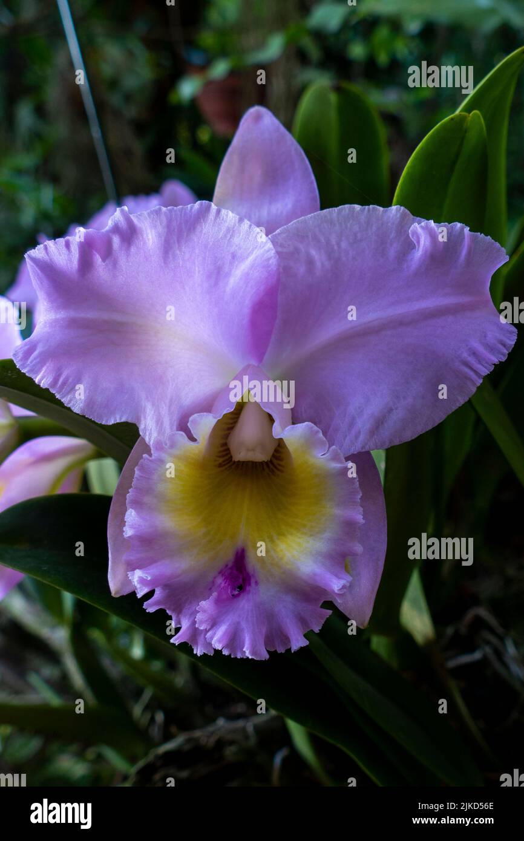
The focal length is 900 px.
What's the as-the-crow-flies distance from the cattleya orchid bloom at (258, 334) to the point at (101, 715)? No need to be exact.
8 in
Find the depth of the point at (385, 400). No need to be exact.
10 in
How far back from the lens is the cattleya orchid bloom at (258, 334)? No need to be exact.
10 in
Of the point at (101, 715) and the ruffled pink petal at (150, 313), is the latter farther from the camera? Reply YES or NO.
NO
i need the depth for the point at (102, 282)
No need to be exact.
9 in
